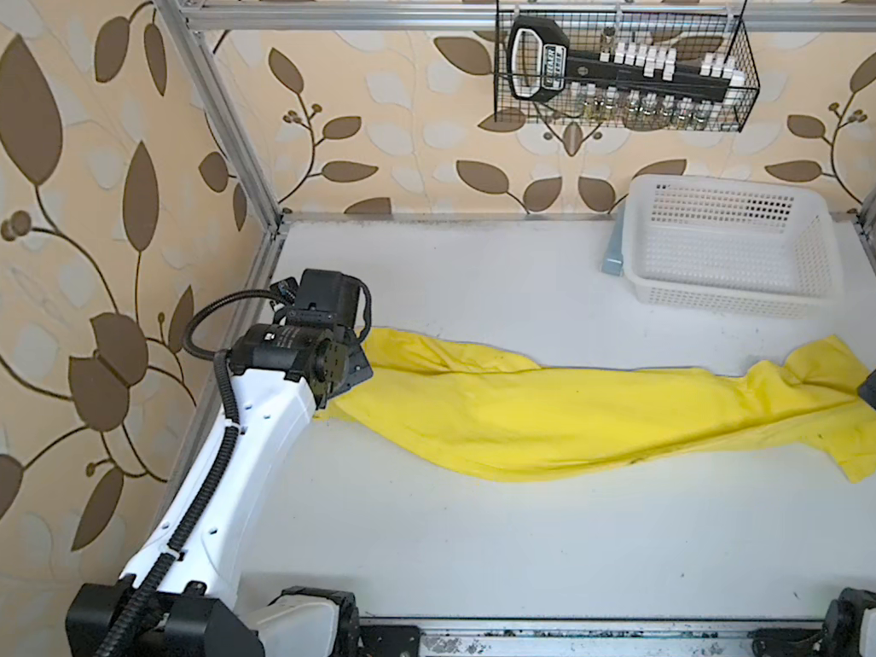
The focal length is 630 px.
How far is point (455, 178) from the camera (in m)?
1.201
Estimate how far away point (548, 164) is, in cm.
116.8
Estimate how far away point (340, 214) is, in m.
1.268
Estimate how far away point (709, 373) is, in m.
0.996
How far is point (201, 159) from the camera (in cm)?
104.5
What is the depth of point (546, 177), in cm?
118.6
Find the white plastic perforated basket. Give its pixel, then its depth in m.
(757, 251), 1.180 m
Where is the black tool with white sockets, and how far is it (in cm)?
(542, 66), 87.2 cm
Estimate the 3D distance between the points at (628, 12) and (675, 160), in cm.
32.7
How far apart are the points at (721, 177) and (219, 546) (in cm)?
102.9
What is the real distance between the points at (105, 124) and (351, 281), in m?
0.436
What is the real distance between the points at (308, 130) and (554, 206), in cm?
47.8
